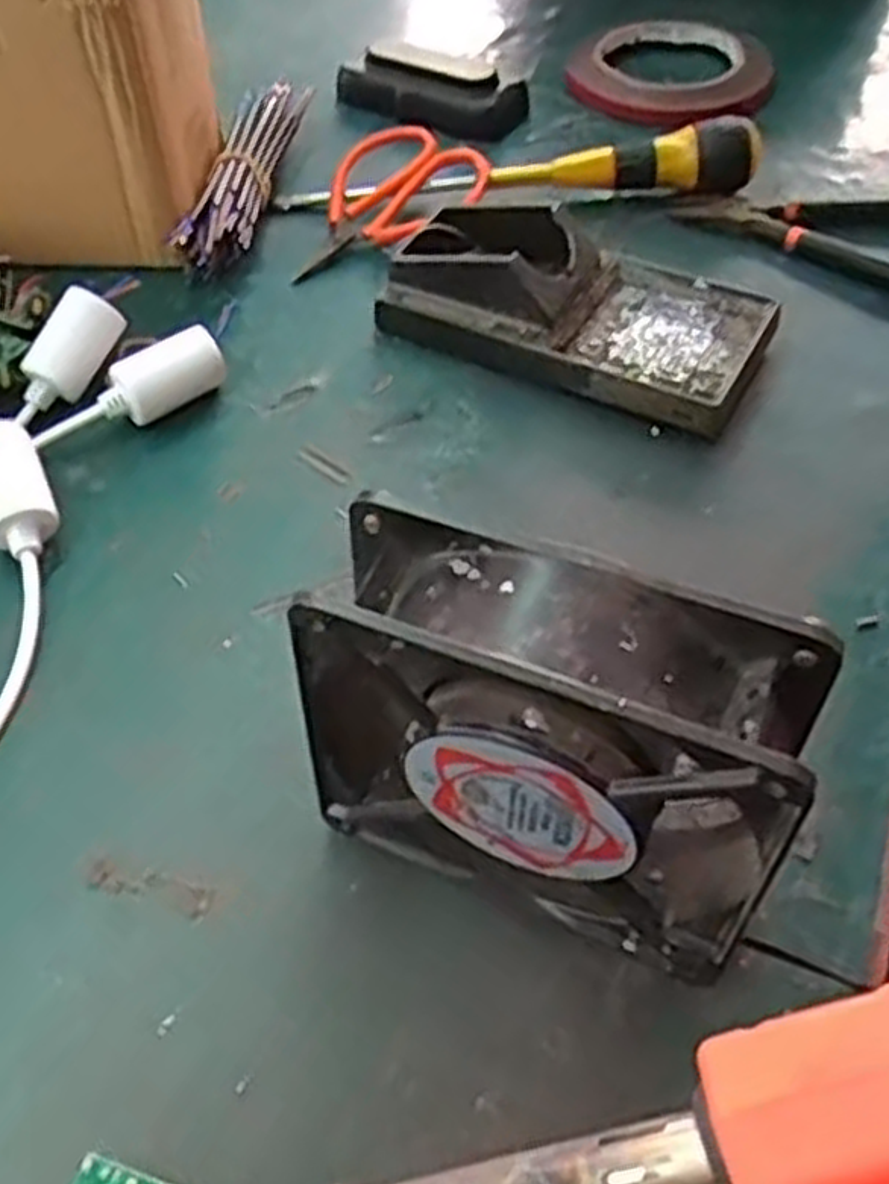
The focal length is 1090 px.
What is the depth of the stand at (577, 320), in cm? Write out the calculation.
Edge pixels: (403, 246), (759, 369)
True size ≈ 16.4 cm
Apparent size = sqrt((759 - 403)^2 + (369 - 246)^2) = 377 px
Depth = focal length * true size / apparent size = 1090 * 16.4 / 377 = 47.4 cm
